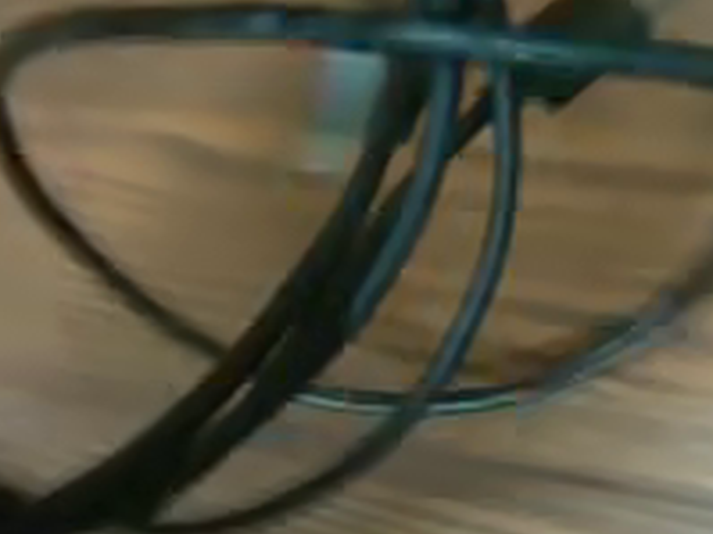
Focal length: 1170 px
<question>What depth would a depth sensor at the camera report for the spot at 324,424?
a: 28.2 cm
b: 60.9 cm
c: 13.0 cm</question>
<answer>a: 28.2 cm</answer>
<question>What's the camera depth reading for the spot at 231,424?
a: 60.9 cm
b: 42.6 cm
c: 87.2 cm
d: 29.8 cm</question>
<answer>d: 29.8 cm</answer>
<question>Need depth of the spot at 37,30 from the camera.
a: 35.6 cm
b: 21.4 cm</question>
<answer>a: 35.6 cm</answer>
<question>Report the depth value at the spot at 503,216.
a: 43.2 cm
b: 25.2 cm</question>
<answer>b: 25.2 cm</answer>
